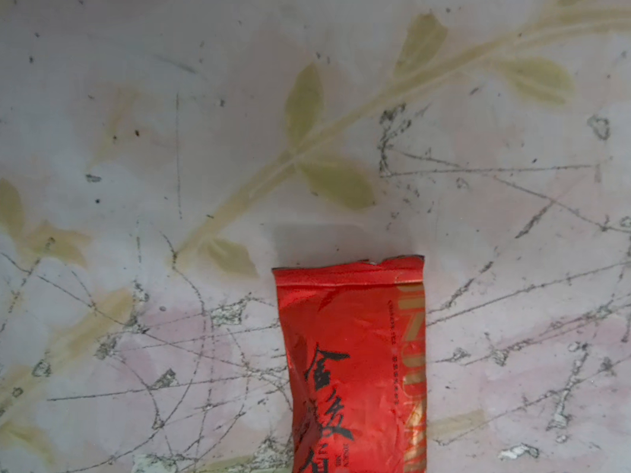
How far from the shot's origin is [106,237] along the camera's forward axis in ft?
0.544

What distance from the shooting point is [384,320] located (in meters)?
0.143

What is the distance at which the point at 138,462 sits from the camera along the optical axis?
0.180 meters

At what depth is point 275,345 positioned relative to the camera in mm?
164

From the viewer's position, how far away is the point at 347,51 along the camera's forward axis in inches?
5.65

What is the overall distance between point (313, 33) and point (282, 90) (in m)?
0.020

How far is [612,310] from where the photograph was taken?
0.142 m

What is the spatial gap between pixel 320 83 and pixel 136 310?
0.108 m

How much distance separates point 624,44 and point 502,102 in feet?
0.150

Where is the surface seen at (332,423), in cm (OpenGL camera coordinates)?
(0.7, -6.3, -14.0)

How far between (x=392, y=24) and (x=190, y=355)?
139 millimetres

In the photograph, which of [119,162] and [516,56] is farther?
[119,162]

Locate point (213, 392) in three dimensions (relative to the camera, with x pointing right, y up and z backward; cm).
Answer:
(-4.1, -6.1, -17.1)

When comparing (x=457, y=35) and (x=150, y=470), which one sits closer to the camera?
(x=457, y=35)

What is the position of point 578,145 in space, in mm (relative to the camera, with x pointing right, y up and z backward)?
(97, 32, -136)

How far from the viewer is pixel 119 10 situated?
0.500 ft

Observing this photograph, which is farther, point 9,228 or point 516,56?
point 9,228

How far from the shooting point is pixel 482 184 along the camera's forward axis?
0.143 metres

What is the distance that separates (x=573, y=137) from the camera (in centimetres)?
13.6

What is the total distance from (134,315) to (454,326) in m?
0.126

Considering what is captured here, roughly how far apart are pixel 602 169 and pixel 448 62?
0.068m
